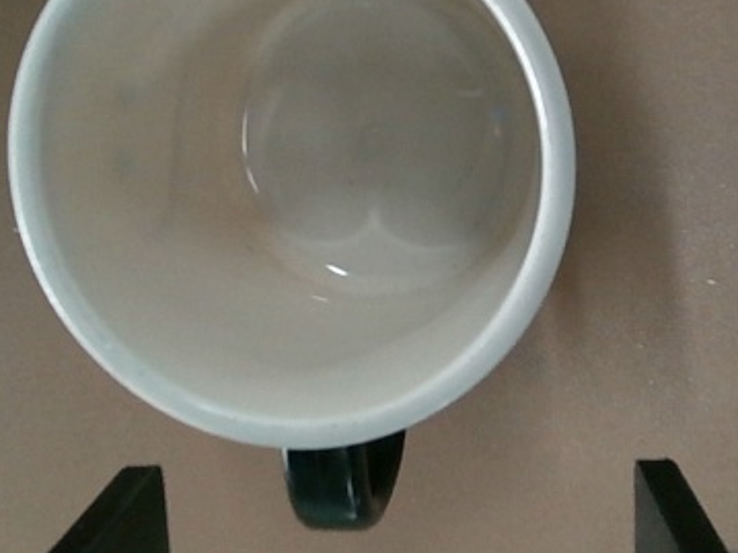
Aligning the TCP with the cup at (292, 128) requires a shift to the left.
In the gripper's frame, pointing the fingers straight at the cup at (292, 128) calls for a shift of 3.3 centimetres left and 6.8 centimetres up.
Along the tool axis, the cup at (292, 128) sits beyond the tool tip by 6.1 centimetres.
